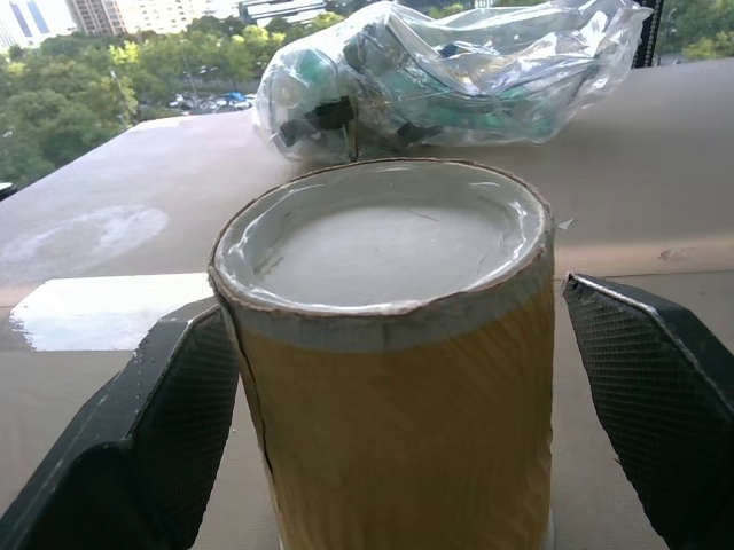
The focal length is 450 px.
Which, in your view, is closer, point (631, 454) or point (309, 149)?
point (631, 454)

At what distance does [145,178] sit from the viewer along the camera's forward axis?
410 millimetres

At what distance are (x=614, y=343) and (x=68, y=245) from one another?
0.325 meters

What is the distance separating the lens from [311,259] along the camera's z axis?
0.244 ft

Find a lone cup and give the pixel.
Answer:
[383, 354]

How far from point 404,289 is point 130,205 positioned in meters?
0.349

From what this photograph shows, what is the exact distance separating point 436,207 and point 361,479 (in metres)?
0.047

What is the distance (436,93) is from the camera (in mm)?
304

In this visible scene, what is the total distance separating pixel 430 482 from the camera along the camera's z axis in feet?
0.217

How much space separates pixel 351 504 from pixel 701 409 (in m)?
0.051

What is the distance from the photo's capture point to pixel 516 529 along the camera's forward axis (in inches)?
3.02

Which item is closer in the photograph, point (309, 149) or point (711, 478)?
point (711, 478)

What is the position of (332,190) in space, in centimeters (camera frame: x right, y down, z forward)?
(-0.7, -1.7, 8.9)

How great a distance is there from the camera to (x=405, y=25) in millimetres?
310

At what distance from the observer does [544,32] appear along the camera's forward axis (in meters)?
0.360

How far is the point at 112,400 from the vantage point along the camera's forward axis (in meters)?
0.061

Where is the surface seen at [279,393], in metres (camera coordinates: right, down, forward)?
(-0.013, 0.017, 0.064)
